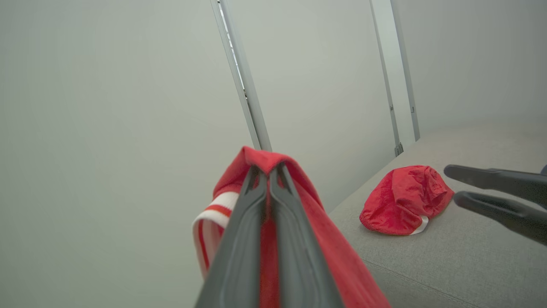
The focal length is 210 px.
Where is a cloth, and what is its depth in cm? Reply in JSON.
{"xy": [411, 196], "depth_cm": 42.4}
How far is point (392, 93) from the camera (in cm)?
134.9
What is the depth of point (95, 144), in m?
0.490
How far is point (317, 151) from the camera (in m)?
0.967
